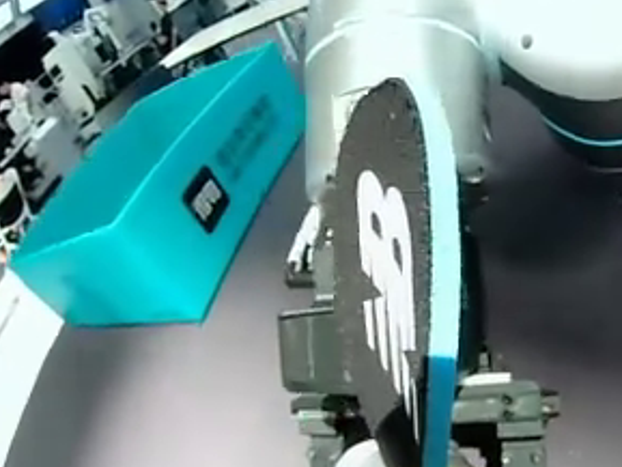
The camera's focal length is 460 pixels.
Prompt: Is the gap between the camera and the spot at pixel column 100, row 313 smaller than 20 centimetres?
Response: No

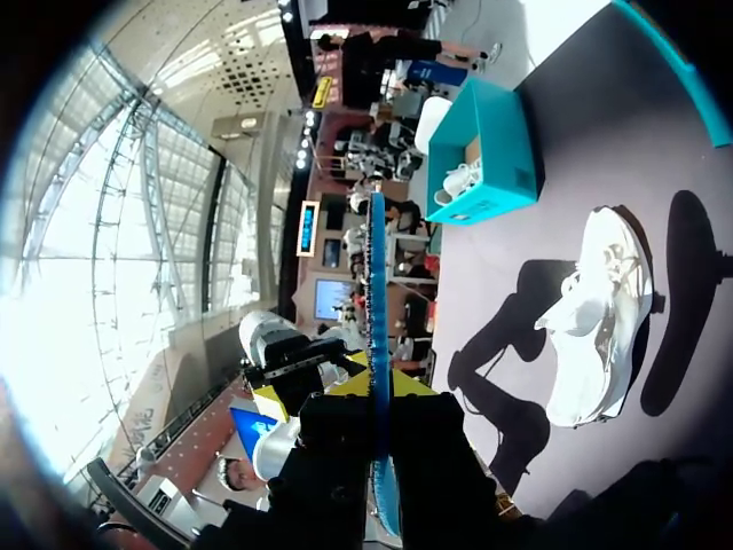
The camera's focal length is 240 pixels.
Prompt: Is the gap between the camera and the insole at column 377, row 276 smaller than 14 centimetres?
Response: Yes

